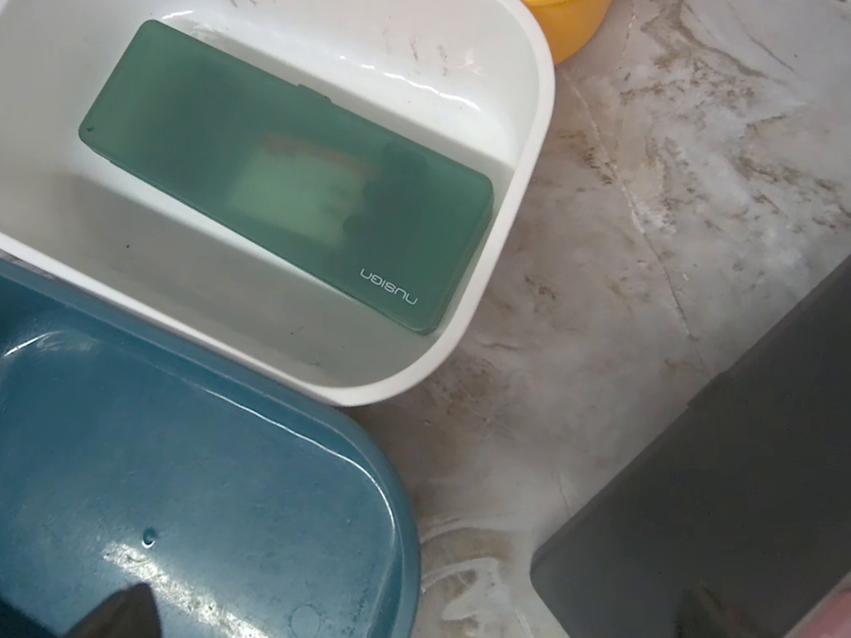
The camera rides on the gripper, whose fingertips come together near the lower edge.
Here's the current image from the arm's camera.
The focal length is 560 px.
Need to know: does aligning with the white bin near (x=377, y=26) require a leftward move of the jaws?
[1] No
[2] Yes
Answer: [2] Yes
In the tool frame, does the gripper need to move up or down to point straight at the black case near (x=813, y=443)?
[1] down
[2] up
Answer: [1] down
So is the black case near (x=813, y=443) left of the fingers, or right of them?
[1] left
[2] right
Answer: [2] right
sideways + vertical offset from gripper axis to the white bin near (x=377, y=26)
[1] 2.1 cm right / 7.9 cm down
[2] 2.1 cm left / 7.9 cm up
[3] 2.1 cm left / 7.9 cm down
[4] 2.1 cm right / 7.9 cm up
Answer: [2] 2.1 cm left / 7.9 cm up
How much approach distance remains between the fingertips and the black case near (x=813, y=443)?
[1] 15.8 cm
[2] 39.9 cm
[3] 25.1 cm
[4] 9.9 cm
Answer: [4] 9.9 cm
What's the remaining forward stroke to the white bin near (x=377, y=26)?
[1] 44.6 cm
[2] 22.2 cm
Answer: [2] 22.2 cm
